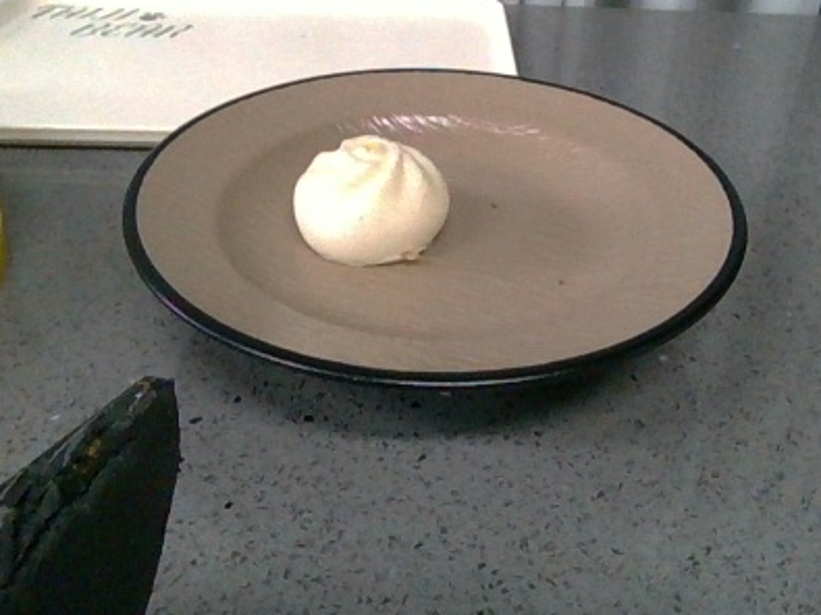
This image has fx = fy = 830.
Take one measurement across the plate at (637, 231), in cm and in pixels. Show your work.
Physical size ≈ 21.0 cm
Edges: (125, 214), (746, 242)
Apparent size = √((746 − 125)² + (242 − 214)²) = 622 px
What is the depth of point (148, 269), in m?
0.255
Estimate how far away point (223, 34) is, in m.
0.617
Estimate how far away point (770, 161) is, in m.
0.445
